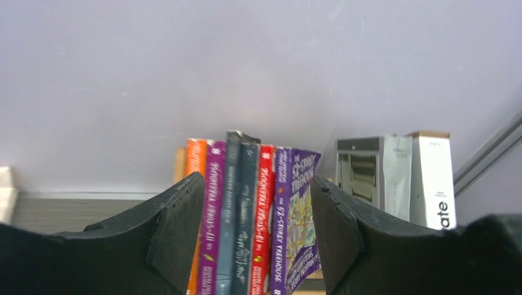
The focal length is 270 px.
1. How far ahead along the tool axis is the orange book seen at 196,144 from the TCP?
I'd say 0.125m.
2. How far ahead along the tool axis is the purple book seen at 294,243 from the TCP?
I'd say 0.054m.
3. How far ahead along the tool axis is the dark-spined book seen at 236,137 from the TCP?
I'd say 0.128m.
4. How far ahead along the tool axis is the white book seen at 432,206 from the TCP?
I'd say 0.069m.
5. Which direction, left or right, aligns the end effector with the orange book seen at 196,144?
I'd say left.
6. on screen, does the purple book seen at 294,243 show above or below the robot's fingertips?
The purple book seen at 294,243 appears below the robot's fingertips in the picture.
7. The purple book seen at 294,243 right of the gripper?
Yes
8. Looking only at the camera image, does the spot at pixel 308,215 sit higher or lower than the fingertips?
In the camera image, the spot at pixel 308,215 appears lower than the fingertips.
